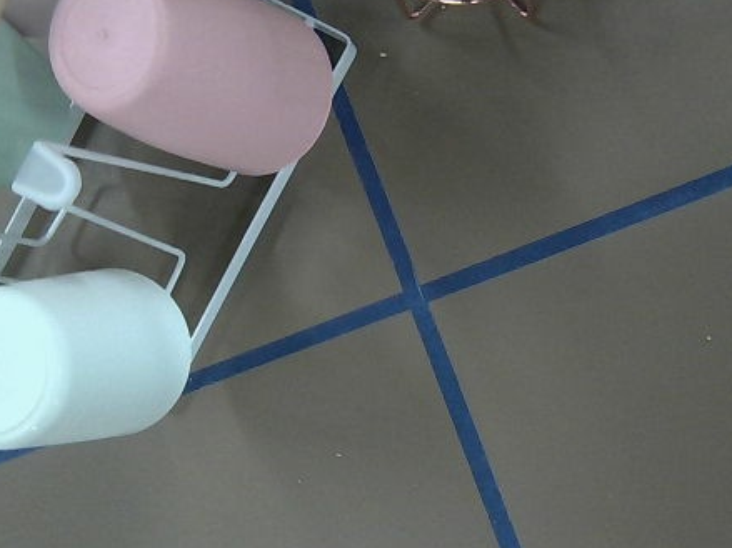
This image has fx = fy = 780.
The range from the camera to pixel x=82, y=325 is 27.8 cm.
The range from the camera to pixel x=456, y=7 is 40.3 cm.
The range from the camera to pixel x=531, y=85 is 39.4 cm.
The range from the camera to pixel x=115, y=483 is 43.1 cm.
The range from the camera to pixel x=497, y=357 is 39.2 cm.
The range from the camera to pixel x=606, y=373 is 38.1 cm.
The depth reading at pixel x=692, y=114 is 37.7 cm.
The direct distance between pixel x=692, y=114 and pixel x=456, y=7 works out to 13.0 cm.
